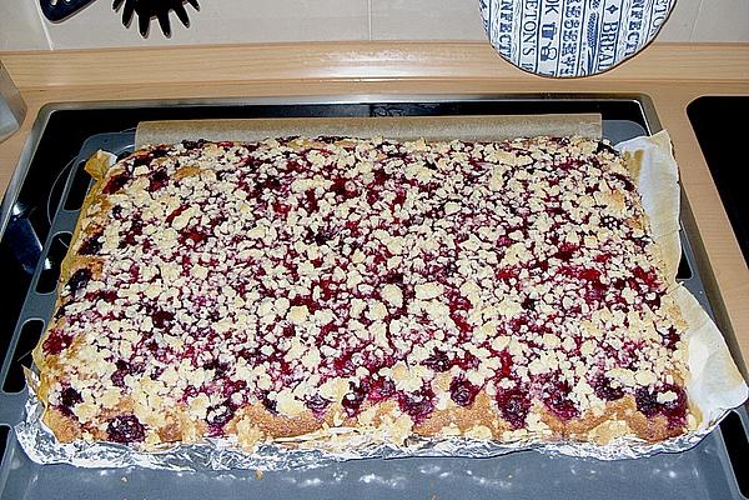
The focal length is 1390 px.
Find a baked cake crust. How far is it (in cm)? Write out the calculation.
Pixel: (363, 298)
Edges: (59, 298), (668, 298)
Span in the image = 668 − 59 = 609 px
Real span ≈ 39.6 cm
Distance = focal length × real span ÷ span in the image = 1390 × 39.6 ÷ 609 = 90.4 cm
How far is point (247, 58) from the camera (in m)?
1.103
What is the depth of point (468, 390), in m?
0.868
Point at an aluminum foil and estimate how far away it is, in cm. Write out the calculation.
Pixel: (310, 459)
Edges: (25, 449), (724, 414)
Span in the image = √((724 − 25)² + (449 − 414)²) = 700 px
Real span ≈ 44.3 cm
Distance = focal length × real span ÷ span in the image = 1390 × 44.3 ÷ 700 = 88.0 cm
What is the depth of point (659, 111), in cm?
108.9
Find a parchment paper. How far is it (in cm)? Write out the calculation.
Pixel: (371, 129)
Edges: (139, 129), (599, 125)
Span in the image = √((599 − 139)² + (129 − 125)²) = 460 px
Real span ≈ 34.6 cm
Distance = focal length × real span ÷ span in the image = 1390 × 34.6 ÷ 460 = 104.6 cm
